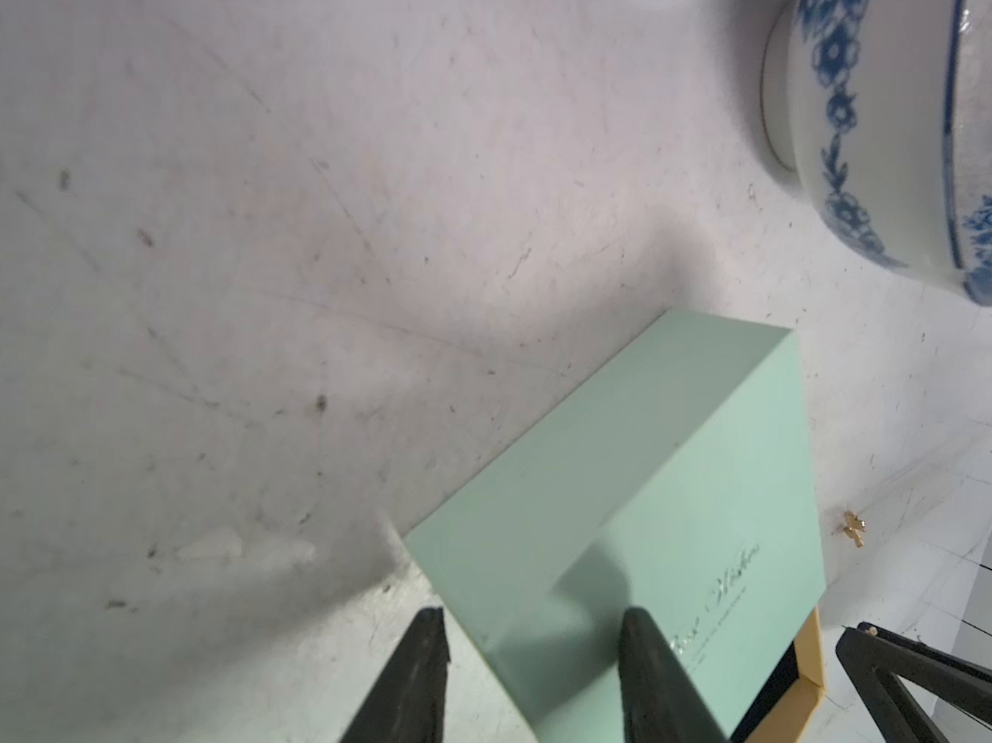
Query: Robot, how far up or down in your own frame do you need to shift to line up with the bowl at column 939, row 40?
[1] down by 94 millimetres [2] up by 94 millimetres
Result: [2] up by 94 millimetres
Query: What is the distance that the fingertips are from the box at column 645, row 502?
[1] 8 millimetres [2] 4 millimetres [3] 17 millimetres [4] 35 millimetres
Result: [4] 35 millimetres
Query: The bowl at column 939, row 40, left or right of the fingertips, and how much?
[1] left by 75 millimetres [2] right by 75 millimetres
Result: [2] right by 75 millimetres
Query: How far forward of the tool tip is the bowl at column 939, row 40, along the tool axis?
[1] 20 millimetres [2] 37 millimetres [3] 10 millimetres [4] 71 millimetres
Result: [2] 37 millimetres
